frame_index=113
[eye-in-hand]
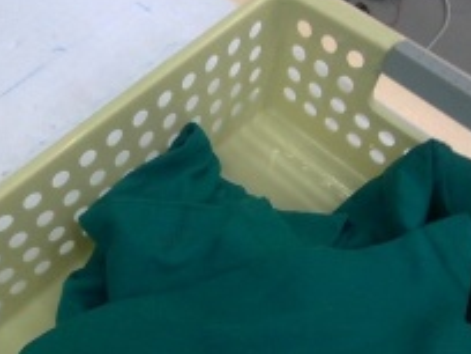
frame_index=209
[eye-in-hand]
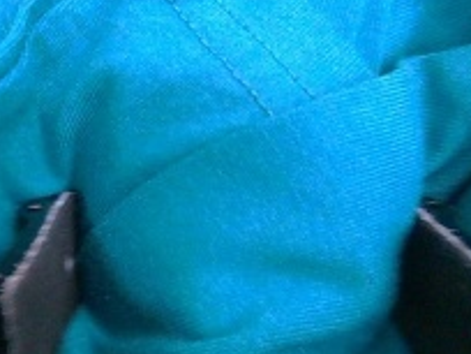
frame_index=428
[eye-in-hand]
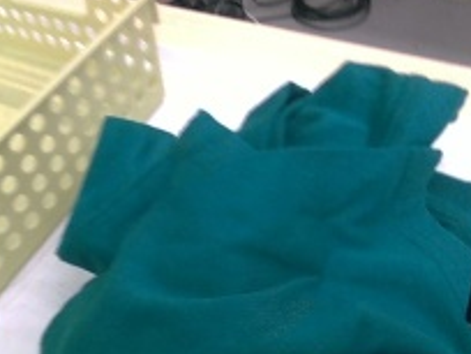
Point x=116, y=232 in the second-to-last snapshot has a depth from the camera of 0.085 m.
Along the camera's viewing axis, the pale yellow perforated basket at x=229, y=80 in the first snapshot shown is 0.260 m out.
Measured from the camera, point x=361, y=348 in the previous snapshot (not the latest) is 0.085 m away.
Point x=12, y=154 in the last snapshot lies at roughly 0.232 m from the camera.
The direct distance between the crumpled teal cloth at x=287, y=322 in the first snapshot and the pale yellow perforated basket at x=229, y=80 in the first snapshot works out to 0.131 m.
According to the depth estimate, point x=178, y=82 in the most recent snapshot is 0.373 m from the camera.
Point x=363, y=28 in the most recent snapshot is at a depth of 1.510 m.
